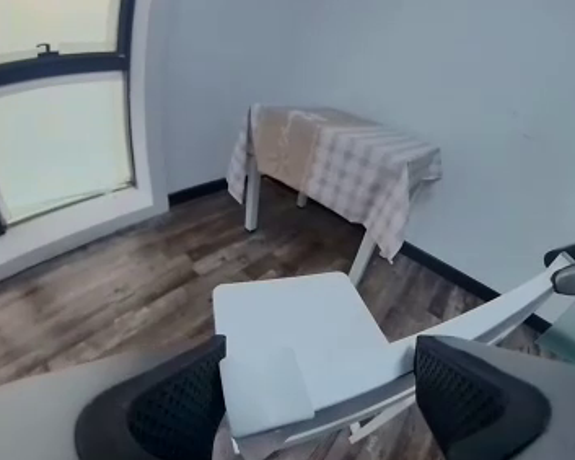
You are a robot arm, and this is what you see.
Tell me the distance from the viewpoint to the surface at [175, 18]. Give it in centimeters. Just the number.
98.4
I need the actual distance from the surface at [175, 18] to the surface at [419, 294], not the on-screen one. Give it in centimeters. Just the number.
200.8
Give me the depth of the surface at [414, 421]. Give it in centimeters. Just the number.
72.9
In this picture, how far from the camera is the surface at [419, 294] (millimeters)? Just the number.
1283
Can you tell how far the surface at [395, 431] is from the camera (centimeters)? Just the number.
70.6
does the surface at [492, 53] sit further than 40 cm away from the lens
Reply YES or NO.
YES
